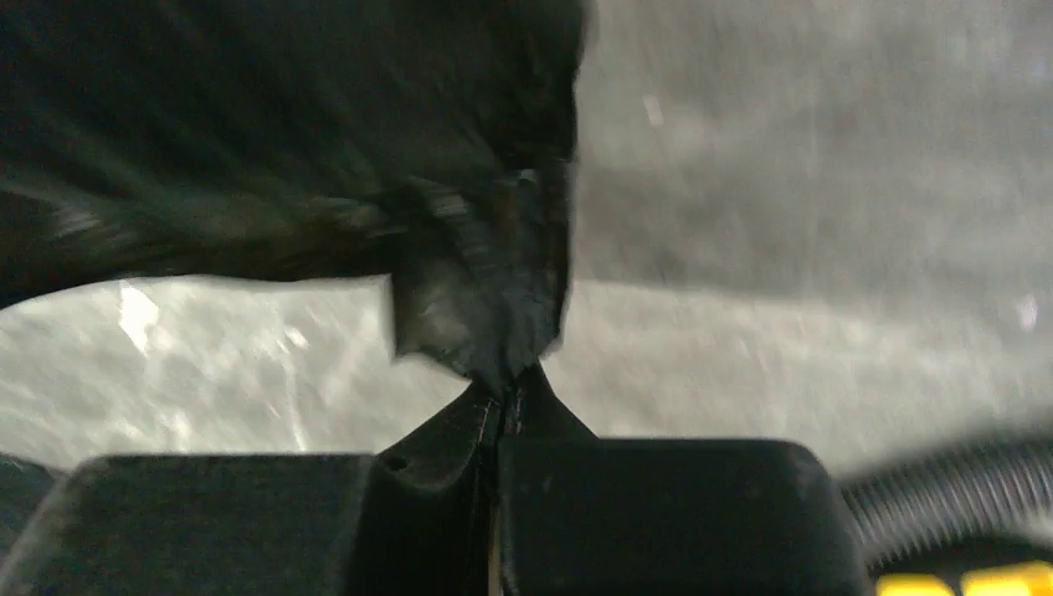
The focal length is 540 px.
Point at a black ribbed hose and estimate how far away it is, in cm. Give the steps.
Location: (970, 491)
Edge pixels: (943, 452), (967, 535)
Apparent size = sqrt((967 - 943)**2 + (535 - 452)**2) = 86 px
True size ~ 3.0 cm
Distance from the camera = focal length * true size / apparent size = 540 * 3.0 / 86 = 18.8 cm
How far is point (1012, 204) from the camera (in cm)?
16.2
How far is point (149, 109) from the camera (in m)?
0.209
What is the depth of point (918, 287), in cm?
17.6
